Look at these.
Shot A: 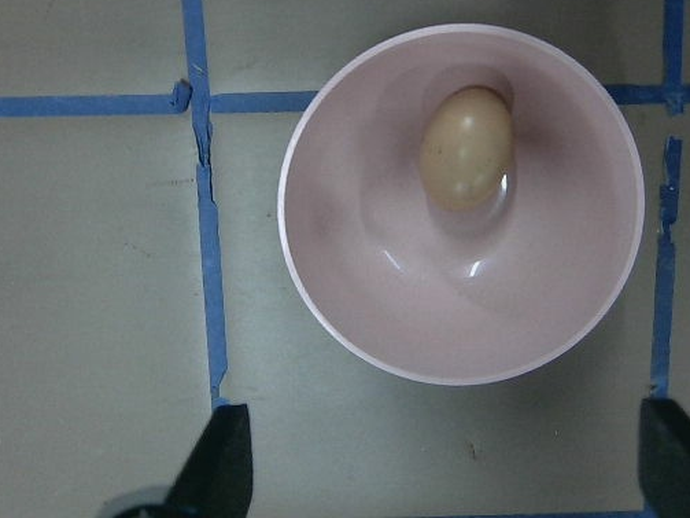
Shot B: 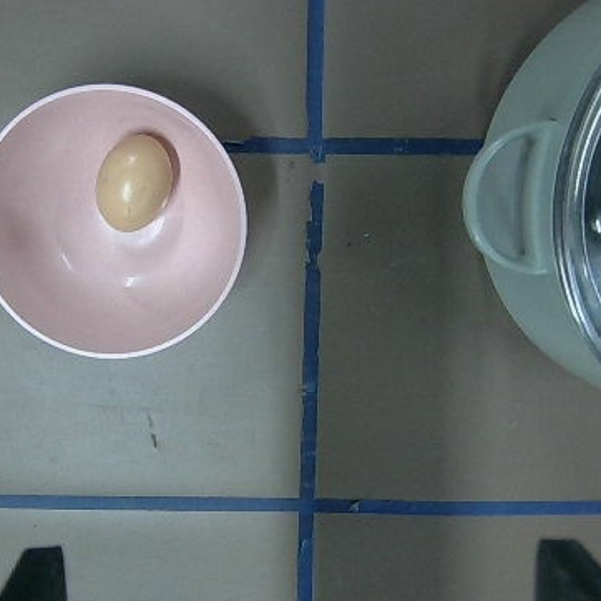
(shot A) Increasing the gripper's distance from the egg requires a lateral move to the left.
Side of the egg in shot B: left.
